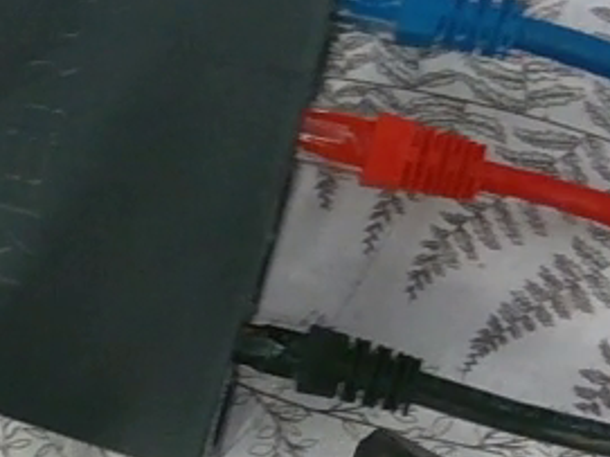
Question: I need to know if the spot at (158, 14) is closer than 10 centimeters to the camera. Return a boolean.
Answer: False

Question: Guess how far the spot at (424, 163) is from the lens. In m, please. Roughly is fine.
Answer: 0.20

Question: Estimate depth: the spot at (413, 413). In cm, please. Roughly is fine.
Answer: 20

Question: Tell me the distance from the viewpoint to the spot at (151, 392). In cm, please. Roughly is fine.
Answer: 18

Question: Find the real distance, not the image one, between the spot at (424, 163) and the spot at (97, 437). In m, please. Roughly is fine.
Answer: 0.08

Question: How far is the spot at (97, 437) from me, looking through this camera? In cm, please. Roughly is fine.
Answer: 18

